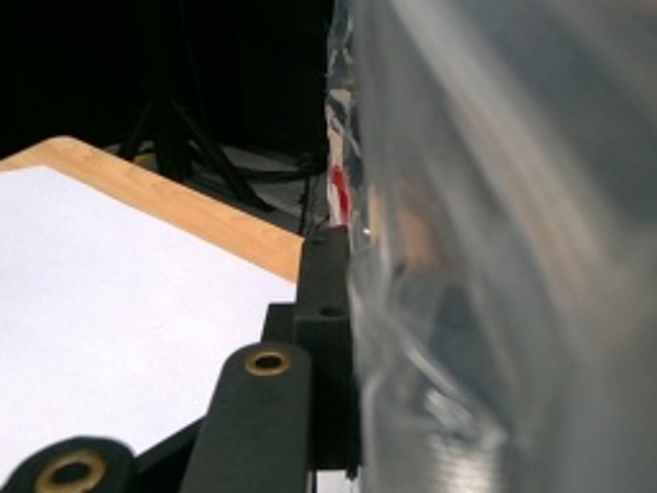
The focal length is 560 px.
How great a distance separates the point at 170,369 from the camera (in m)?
0.429

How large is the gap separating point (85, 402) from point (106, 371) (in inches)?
1.09

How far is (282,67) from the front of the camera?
1646 millimetres

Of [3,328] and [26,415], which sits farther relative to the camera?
[3,328]

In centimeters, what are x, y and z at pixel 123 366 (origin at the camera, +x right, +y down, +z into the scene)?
(-15.6, 9.2, 43.0)

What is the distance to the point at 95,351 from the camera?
442 millimetres

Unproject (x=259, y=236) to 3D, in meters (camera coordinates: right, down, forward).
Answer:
(-0.069, -0.011, 0.564)

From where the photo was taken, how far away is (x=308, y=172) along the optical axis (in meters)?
1.782

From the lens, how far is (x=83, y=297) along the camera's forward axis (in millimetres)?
487

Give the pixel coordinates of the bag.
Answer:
(619, 233)

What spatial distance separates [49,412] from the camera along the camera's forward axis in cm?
39.9

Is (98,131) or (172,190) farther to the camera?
(98,131)

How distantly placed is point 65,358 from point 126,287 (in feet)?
0.272

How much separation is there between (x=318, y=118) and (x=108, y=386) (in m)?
1.441

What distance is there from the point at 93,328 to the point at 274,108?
1.363 m

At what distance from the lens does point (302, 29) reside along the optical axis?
157.7 centimetres

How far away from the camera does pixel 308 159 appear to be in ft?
5.945

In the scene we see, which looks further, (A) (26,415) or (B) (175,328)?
(B) (175,328)
